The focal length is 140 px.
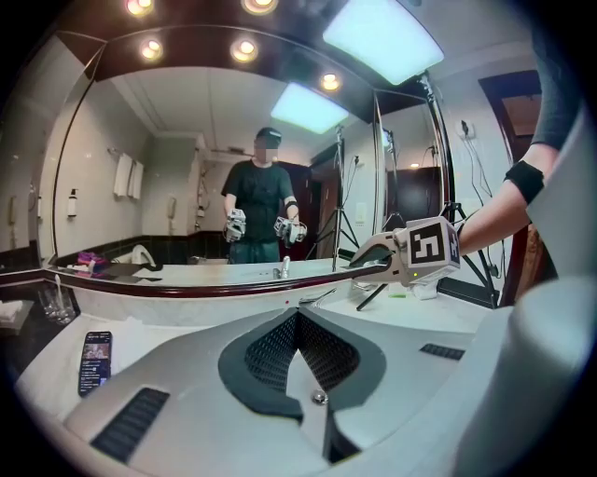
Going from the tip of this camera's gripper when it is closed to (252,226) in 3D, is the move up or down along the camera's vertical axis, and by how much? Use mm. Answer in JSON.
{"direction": "up", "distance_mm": 127}

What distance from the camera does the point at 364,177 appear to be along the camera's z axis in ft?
3.348

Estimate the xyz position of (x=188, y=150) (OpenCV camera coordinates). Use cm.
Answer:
(-127.6, -104.2, 129.5)

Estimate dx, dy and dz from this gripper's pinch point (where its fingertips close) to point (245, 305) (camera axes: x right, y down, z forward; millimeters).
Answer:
(-152, 146, 264)

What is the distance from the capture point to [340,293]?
0.525 meters

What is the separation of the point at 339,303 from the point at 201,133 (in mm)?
2218

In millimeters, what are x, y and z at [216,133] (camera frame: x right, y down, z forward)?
(-992, -1313, 1413)

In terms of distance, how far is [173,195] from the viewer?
4.218ft

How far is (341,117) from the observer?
0.730 metres

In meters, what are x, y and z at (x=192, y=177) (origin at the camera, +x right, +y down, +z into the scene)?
(-1.281, -0.745, 1.458)

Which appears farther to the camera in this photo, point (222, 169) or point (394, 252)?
point (222, 169)

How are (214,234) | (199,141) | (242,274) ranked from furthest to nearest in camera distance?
(214,234)
(199,141)
(242,274)

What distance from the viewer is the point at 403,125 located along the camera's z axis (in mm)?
731

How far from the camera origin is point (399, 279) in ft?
0.643

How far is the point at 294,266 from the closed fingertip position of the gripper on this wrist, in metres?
0.834

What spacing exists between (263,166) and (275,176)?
4.78 inches

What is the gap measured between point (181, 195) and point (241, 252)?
1154 millimetres

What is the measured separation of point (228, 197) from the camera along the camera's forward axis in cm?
91.3

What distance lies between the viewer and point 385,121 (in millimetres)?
816

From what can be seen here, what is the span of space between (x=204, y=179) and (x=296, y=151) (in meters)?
1.478

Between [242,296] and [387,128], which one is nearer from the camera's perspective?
[242,296]

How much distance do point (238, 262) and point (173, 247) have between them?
3.578ft

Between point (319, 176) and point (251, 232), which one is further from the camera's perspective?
point (319, 176)

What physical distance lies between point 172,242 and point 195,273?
1083 millimetres

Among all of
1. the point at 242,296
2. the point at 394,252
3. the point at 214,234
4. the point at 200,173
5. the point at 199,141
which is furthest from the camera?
the point at 214,234

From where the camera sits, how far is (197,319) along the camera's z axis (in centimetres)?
31.6

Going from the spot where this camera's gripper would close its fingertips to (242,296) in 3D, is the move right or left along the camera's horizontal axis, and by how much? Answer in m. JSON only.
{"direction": "left", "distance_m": 0.156}
